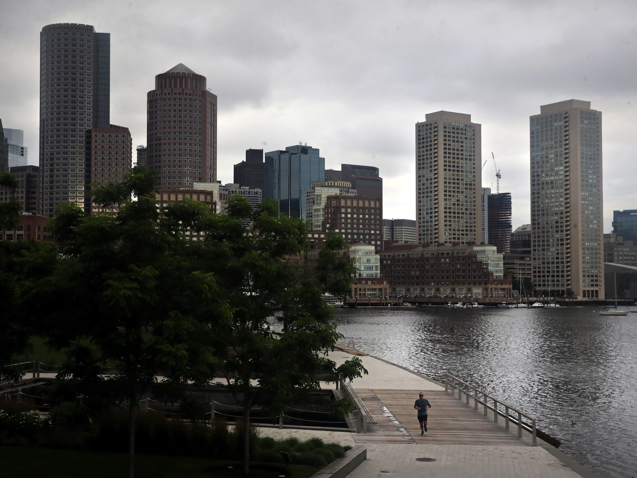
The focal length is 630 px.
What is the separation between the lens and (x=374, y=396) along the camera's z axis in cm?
3668

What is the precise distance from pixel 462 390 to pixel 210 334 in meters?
22.9

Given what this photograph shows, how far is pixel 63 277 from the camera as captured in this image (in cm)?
1554

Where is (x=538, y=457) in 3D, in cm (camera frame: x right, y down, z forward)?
(846, 839, 2431)

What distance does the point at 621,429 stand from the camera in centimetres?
3775

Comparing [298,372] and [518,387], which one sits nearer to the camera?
[298,372]

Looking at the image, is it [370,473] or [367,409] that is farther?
[367,409]

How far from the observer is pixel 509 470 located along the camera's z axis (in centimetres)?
2221

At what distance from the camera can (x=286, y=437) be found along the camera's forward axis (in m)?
27.0

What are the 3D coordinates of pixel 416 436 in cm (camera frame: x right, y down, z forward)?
(435, 872, 2793)

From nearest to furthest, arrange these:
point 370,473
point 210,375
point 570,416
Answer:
1. point 210,375
2. point 370,473
3. point 570,416

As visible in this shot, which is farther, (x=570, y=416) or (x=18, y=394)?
(x=570, y=416)

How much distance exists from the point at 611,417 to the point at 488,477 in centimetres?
2484

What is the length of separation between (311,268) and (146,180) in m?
9.01

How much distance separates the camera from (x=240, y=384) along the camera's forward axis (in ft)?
69.9

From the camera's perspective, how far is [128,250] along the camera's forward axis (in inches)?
677

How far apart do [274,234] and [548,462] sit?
13265 mm

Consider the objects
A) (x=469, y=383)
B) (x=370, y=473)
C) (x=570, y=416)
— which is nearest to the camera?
(x=370, y=473)

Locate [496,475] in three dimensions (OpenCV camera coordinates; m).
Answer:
(6.06, 8.05, 21.47)

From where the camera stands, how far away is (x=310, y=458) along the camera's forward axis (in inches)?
871

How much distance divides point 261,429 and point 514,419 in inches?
482

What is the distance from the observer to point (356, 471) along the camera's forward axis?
21870 mm

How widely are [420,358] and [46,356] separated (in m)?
44.3
